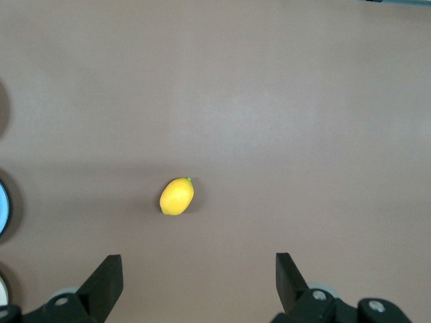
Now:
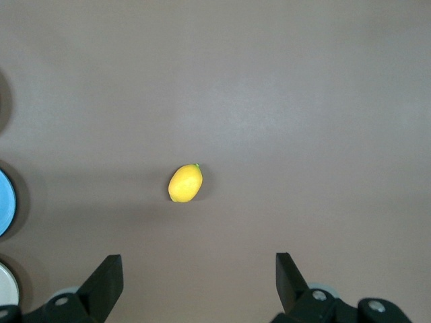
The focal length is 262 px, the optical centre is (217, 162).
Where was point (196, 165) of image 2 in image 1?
[188, 179]
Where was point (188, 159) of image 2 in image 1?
[180, 173]
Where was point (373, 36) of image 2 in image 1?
[366, 58]
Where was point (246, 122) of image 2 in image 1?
[238, 138]
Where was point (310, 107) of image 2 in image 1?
[303, 125]
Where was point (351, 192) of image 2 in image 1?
[339, 209]
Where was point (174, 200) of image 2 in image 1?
[165, 212]
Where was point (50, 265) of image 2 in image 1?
[41, 271]
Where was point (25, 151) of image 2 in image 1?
[20, 158]
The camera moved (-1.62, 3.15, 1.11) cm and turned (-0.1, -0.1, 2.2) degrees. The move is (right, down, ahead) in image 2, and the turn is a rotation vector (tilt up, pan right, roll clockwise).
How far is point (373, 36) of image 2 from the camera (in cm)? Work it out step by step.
In image 1: (366, 58)
Lens distortion: small
Corrected for the turn = (366, 58) rotated by (0.1, 0.1, -2.2) degrees = (363, 52)
Shift in y = 52 - 36 = 16 px
Pixels from centre = 52 - 162 = -110 px
Depth = (focal length × move down - pixels from centre × move ahead) / shift = (262 × 3.15 - (-110) × 1.11) / 16 = (825.3 - (-122.1)) / 16 = 947.4 / 16 = 59.2 cm
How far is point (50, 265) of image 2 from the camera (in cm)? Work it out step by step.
In image 1: (41, 271)
Lens distortion: small
Corrected for the turn = (41, 271) rotated by (0.1, 0.1, -2.2) degrees = (46, 277)
Shift in y = 277 - 265 = 12 px
Pixels from centre = 277 - 162 = 115 px
Depth = (focal length × move down - pixels from centre × move ahead) / shift = (262 × 3.15 - 115 × 1.11) / 12 = (825.3 - 127.65) / 12 = 697.65 / 12 = 58.1 cm
